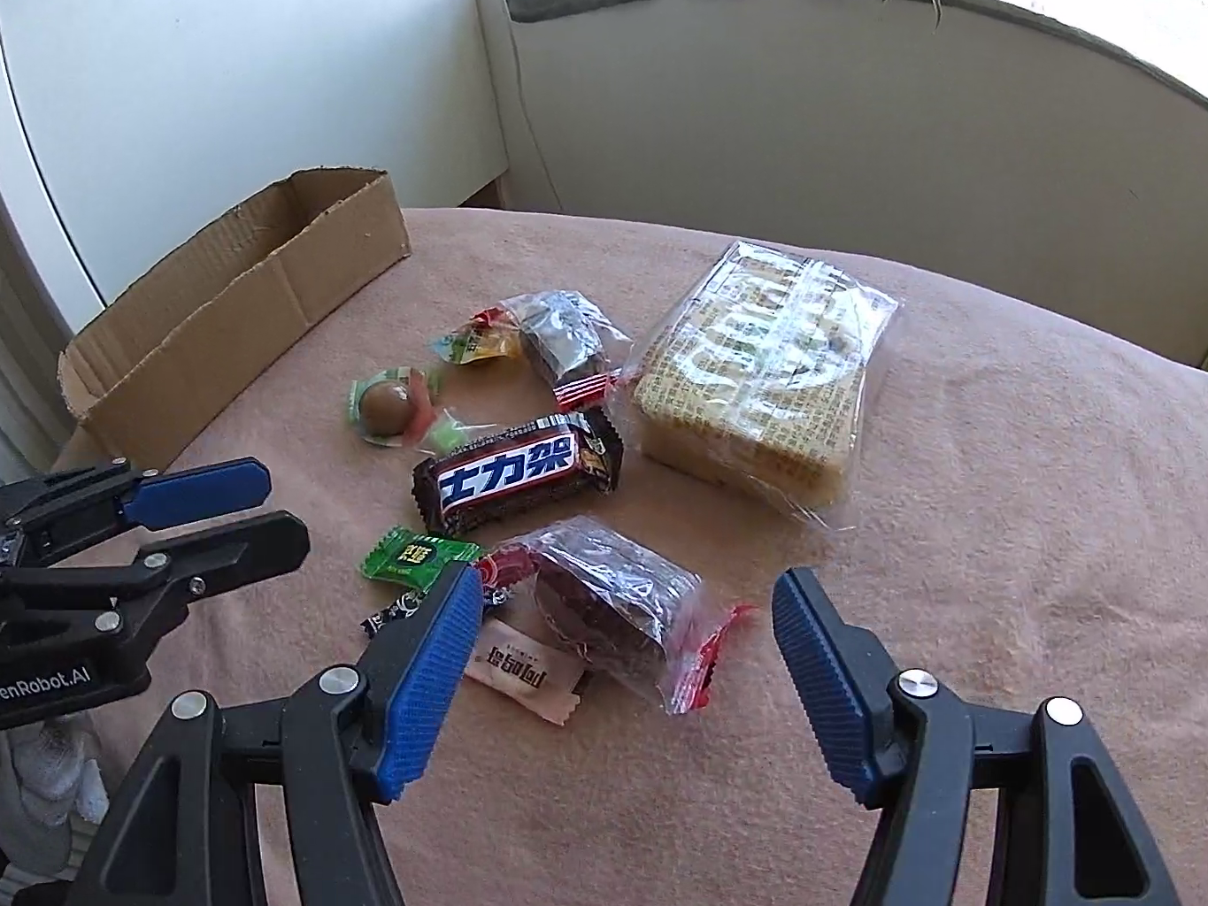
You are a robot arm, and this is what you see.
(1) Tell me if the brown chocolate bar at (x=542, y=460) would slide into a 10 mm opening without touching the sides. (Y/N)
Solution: N
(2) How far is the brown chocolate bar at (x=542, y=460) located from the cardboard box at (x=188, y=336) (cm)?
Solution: 21.5 cm
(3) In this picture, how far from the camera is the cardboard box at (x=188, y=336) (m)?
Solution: 0.221 m
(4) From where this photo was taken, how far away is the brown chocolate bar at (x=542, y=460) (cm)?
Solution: 19.4 cm
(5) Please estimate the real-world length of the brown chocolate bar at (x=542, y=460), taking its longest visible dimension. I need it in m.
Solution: 0.081 m
